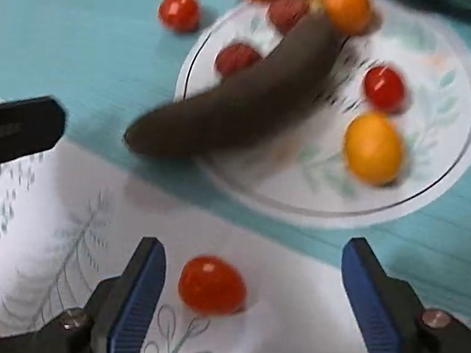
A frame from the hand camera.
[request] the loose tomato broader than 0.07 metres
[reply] no
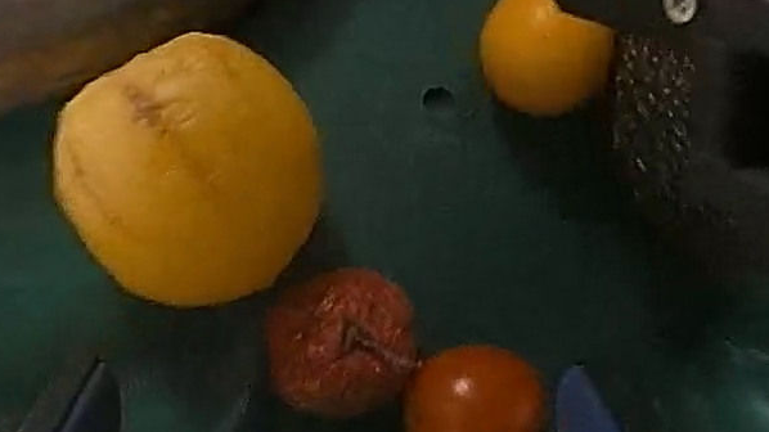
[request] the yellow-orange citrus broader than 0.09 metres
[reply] no
